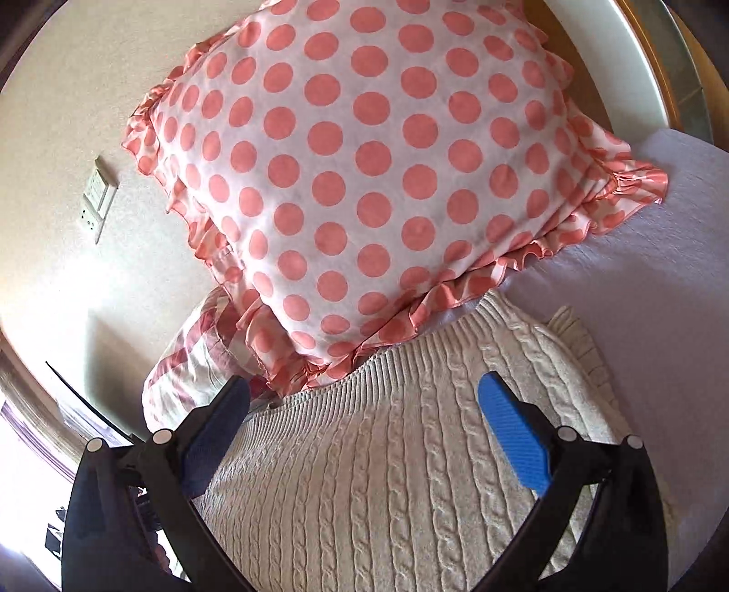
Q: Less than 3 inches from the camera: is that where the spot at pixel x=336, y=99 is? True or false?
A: False
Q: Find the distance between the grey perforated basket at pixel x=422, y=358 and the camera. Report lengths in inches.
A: No grey perforated basket visible
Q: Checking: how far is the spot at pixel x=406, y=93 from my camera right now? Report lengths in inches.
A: ~6.8 inches
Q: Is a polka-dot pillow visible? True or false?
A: True
